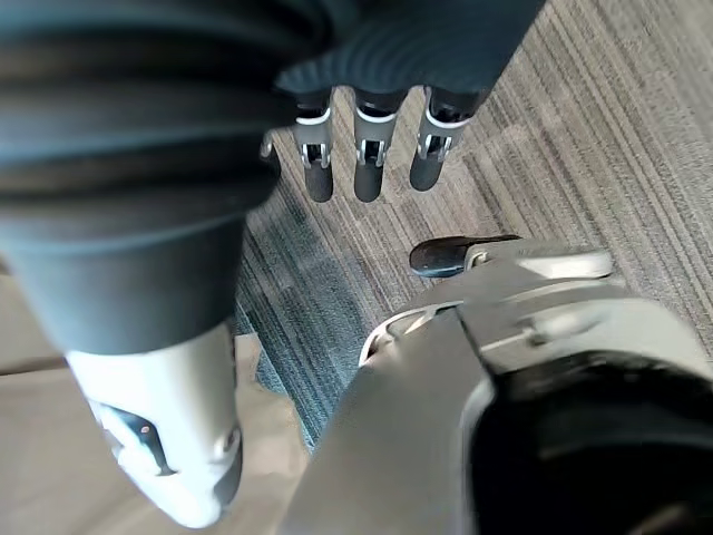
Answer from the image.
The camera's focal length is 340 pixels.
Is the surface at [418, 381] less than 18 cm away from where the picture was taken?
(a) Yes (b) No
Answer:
a
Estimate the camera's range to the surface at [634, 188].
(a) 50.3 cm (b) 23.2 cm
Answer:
a
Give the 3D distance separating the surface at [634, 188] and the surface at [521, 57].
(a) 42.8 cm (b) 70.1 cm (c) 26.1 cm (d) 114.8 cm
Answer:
c
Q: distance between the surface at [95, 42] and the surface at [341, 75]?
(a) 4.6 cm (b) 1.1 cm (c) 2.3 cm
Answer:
a
